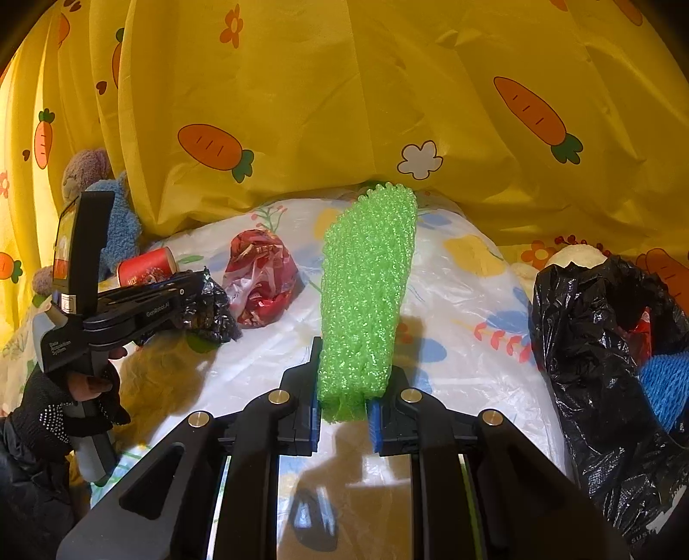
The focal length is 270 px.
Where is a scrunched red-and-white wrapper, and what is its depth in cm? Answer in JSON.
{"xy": [259, 281], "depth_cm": 24.1}
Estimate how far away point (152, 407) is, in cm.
17.3
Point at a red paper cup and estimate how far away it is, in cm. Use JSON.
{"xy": [151, 267], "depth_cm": 29.6}
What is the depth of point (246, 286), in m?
0.242
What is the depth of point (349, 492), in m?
0.124
